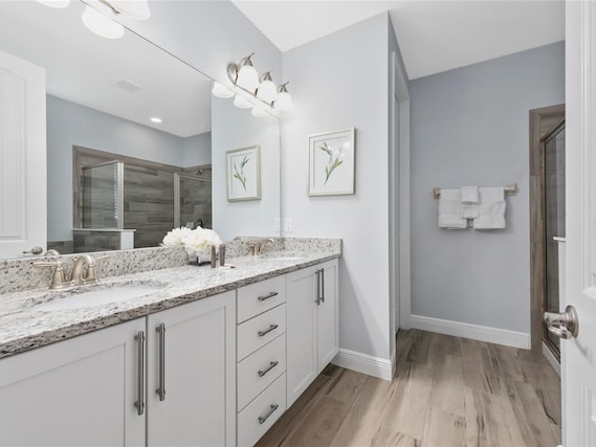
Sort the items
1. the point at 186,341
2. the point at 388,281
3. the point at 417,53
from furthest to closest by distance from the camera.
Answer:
the point at 417,53 > the point at 388,281 > the point at 186,341

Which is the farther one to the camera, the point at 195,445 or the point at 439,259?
the point at 439,259

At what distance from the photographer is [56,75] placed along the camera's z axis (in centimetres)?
109

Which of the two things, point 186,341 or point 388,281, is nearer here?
point 186,341

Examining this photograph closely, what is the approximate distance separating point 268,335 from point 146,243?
0.76m

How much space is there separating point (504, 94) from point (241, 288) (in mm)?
2822

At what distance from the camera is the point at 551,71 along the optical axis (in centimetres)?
233

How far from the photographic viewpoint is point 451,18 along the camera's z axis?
205 cm

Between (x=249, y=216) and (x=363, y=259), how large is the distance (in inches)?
35.6

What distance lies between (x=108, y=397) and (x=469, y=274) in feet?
9.29

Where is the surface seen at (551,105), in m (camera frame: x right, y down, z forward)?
(2.08, -0.97, 2.34)

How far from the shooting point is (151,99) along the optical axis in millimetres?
1459

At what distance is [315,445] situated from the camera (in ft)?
4.52

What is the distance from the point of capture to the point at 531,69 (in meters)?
2.41

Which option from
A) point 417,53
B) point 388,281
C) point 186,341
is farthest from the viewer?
point 417,53

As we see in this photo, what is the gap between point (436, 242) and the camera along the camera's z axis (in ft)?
9.14

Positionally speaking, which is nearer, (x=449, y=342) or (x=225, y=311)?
(x=225, y=311)

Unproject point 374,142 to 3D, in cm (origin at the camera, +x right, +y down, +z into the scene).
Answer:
(55, -58, 203)

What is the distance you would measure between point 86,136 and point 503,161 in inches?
118

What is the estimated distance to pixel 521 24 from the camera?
211 cm

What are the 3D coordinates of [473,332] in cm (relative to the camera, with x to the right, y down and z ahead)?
(161, 100, 261)

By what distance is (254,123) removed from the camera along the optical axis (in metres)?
2.18

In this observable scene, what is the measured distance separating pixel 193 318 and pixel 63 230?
2.11 ft
